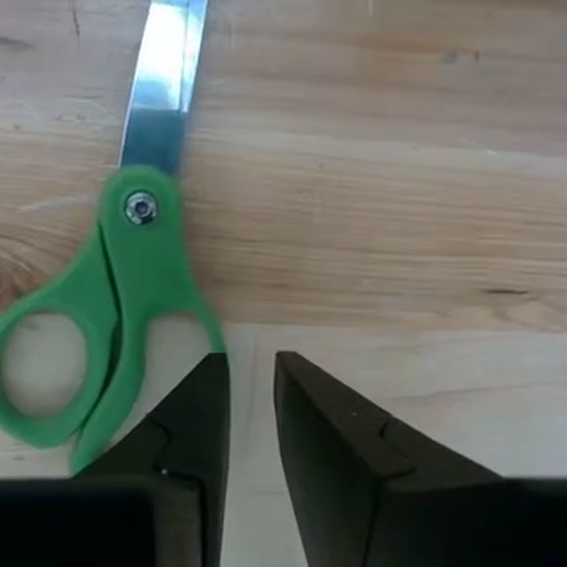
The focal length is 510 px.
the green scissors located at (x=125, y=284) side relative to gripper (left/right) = left
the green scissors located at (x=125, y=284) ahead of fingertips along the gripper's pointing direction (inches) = 0.5
